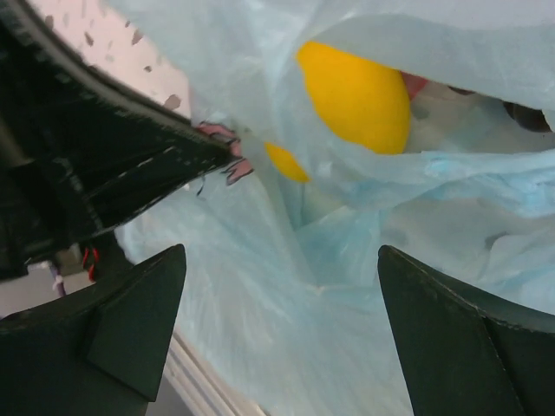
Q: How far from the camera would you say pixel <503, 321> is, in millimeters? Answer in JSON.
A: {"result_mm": 68}
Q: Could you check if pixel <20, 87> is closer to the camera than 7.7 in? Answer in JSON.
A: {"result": true}
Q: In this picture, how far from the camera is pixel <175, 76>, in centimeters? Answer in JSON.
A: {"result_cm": 28.6}
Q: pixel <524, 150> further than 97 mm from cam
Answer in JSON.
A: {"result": true}
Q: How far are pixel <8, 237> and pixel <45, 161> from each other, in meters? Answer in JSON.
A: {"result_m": 0.032}
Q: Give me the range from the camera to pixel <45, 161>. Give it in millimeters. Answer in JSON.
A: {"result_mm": 123}
